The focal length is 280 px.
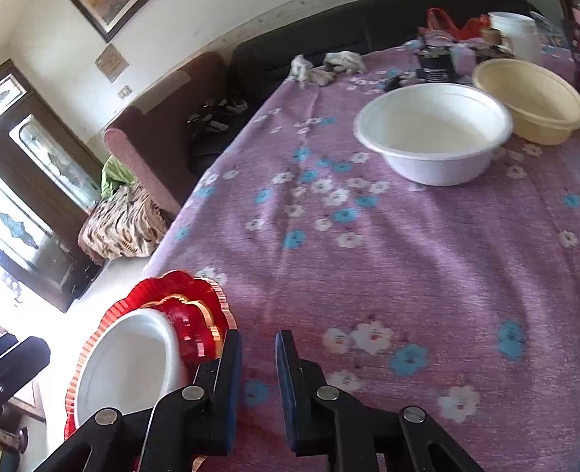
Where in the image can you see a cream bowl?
(531, 98)

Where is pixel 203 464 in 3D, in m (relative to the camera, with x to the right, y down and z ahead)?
(-0.055, 0.156, 0.140)

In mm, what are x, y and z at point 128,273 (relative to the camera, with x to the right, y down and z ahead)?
(-1265, 279, 1953)

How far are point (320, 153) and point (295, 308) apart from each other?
211 millimetres

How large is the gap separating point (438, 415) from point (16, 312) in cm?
374.8

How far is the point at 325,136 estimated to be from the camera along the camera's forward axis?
371mm

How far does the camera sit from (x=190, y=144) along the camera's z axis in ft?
4.515

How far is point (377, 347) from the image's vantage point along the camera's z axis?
0.541ft

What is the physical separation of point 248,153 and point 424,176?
0.282 metres

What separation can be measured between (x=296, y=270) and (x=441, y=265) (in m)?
0.118

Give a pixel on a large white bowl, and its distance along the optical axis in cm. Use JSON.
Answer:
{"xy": [434, 130], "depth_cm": 26.7}

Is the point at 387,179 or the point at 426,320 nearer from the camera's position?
the point at 426,320

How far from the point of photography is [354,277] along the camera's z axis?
21.0cm

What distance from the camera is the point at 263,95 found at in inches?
59.05

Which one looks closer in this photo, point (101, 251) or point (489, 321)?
point (489, 321)

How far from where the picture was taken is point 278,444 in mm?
140

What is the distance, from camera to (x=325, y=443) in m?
0.062

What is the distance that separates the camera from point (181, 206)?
4.588 feet

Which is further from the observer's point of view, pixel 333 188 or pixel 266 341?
pixel 333 188
